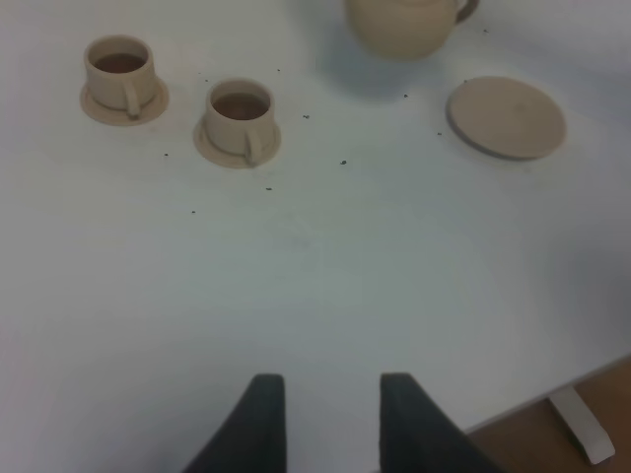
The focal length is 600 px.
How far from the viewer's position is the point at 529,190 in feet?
1.618

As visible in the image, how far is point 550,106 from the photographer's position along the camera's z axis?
0.557 metres

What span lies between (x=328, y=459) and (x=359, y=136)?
0.899 ft

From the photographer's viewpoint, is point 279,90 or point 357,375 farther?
point 279,90

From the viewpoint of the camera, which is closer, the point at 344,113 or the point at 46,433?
the point at 46,433

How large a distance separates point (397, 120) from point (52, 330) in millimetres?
324

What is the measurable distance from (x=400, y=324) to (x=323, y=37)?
323mm

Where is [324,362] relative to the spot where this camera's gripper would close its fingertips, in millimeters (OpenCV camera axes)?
(-1, 46, 252)

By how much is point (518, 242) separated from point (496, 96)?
0.170 meters

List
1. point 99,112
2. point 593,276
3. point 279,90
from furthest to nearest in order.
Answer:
point 279,90
point 99,112
point 593,276

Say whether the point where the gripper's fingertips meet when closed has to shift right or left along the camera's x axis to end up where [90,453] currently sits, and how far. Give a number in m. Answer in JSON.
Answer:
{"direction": "left", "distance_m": 0.128}

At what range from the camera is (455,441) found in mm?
91

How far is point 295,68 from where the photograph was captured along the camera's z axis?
1.828ft

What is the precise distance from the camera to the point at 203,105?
0.512 m

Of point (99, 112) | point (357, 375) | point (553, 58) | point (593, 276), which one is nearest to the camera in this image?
point (357, 375)

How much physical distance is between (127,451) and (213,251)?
14.3cm

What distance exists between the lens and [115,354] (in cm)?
36.3

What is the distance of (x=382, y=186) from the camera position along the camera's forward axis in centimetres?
47.7

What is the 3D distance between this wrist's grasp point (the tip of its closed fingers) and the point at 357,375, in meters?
0.255

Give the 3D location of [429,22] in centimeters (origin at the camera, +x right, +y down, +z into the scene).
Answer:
(8.3, -16.8, 46.3)

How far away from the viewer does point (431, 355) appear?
0.387 m

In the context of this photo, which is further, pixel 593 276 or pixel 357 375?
pixel 593 276

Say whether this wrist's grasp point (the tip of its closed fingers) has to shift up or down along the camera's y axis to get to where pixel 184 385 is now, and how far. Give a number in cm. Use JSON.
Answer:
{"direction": "down", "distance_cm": 5.6}

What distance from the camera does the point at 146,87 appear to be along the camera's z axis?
485 mm

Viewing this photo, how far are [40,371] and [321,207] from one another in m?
0.219

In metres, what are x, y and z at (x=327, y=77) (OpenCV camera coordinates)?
(0.006, -0.151, 0.554)

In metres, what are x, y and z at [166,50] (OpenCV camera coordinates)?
(-0.141, -0.173, 0.550)
